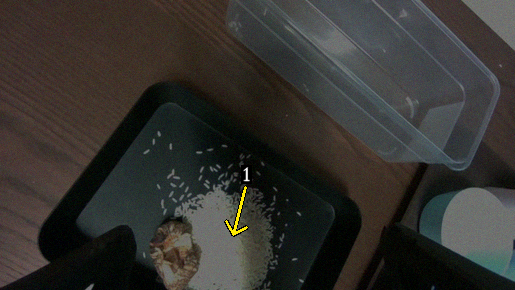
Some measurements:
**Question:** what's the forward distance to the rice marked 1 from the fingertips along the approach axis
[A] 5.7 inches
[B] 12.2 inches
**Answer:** A

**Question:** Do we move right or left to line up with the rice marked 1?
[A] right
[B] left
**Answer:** B

